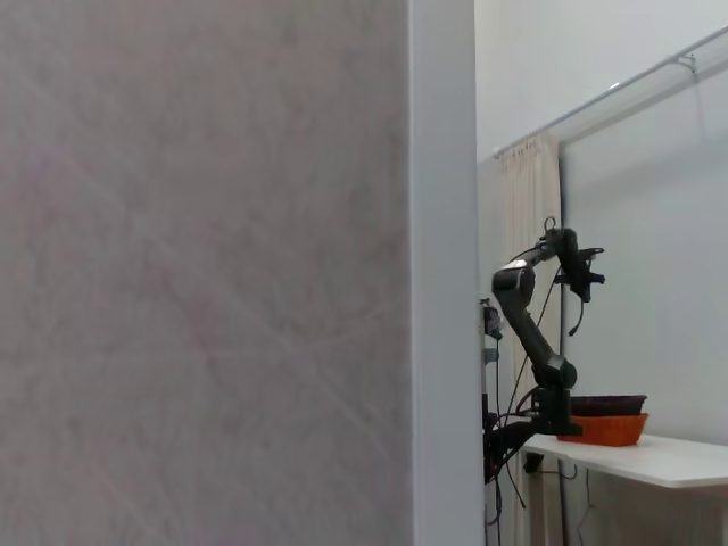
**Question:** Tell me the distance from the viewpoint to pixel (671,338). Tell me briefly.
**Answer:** Close to 2.42 m.

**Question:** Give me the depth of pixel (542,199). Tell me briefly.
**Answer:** Depth: 2.95 m.

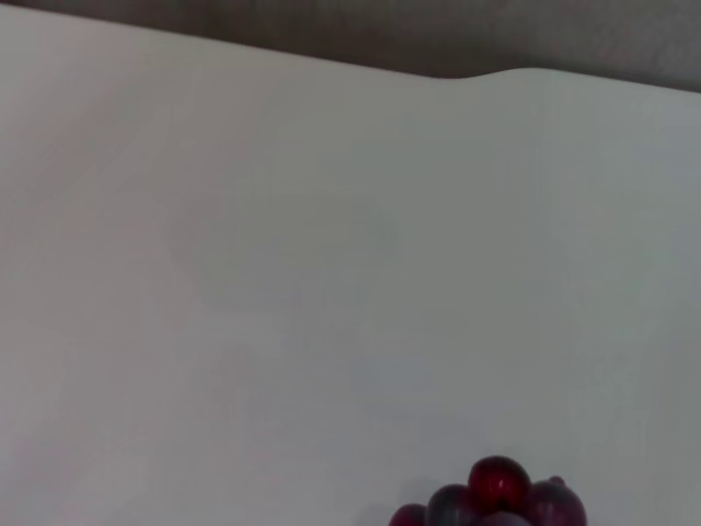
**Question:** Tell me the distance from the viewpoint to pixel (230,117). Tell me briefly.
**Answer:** Close to 0.36 m.

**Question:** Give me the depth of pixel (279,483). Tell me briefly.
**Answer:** Depth: 0.24 m.

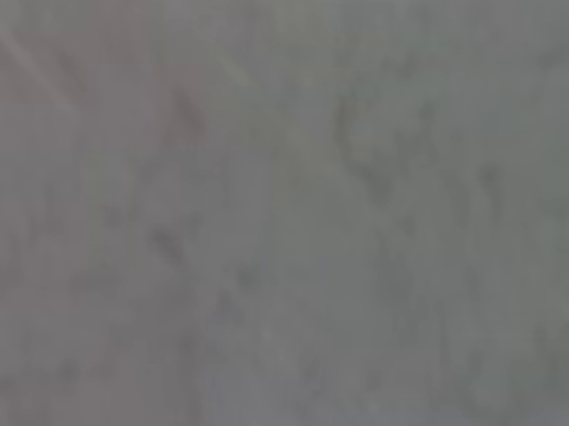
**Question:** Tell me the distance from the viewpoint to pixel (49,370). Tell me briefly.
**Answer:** Close to 0.51 m.

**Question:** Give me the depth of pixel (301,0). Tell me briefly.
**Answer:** Depth: 0.49 m.

